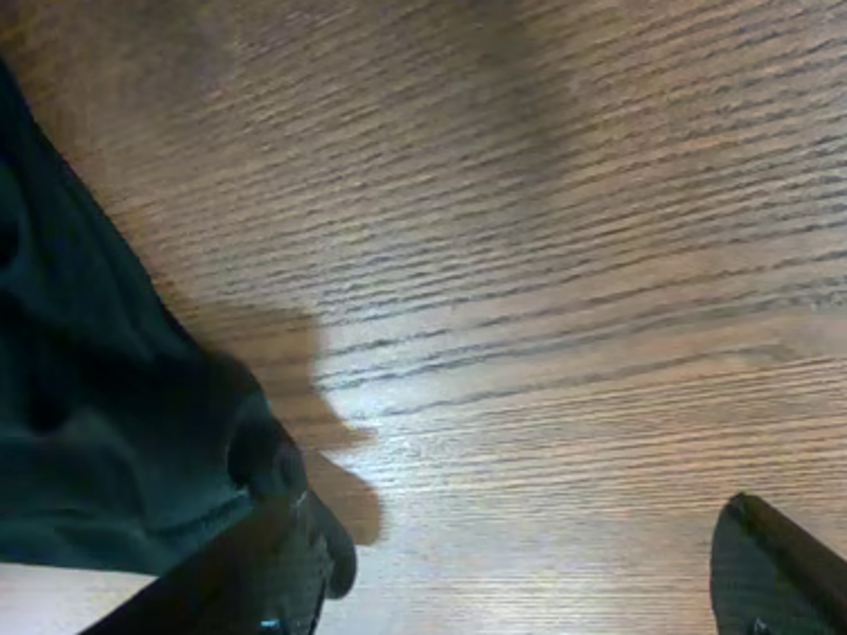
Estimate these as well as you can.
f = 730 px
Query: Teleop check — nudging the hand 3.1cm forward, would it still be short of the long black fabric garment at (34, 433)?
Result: yes
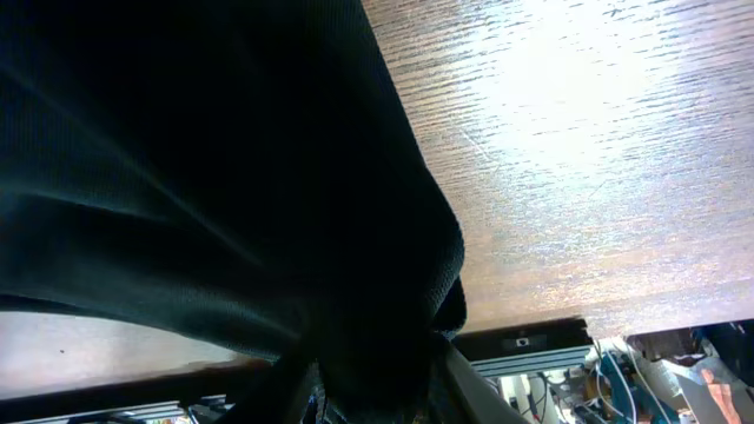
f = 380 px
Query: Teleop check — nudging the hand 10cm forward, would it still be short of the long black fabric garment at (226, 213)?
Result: no
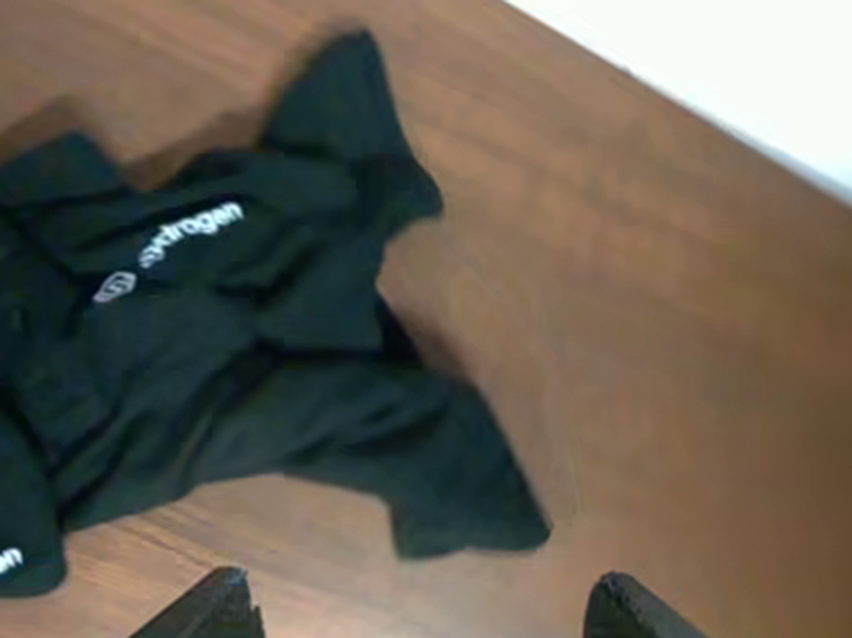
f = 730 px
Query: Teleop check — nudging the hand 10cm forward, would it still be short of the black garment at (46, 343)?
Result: yes
